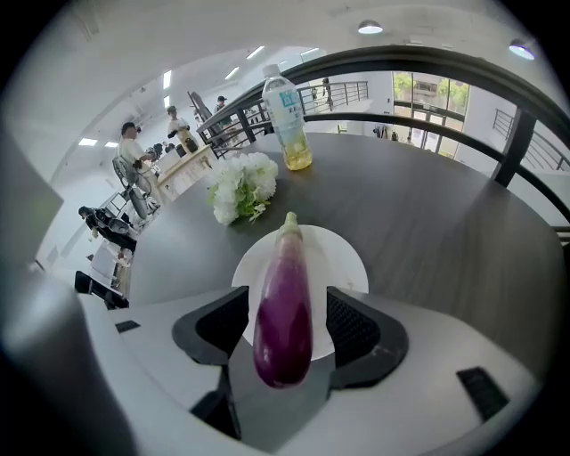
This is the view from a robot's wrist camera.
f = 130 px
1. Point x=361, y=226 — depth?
The camera is separated from point x=361, y=226 by 17.0 cm.
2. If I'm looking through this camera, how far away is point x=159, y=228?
The estimated depth of point x=159, y=228 from the camera is 36.9 cm.
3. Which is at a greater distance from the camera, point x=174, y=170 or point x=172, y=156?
Seen from the camera, of point x=174, y=170 and point x=172, y=156 the further one is point x=172, y=156.
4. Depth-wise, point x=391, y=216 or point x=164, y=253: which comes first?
For point x=391, y=216 versus point x=164, y=253, closer to the camera is point x=391, y=216.
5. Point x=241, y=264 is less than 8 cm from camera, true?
no
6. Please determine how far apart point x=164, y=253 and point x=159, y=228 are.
Measured point to point, point x=164, y=253 and point x=159, y=228 are 17.0 cm apart.
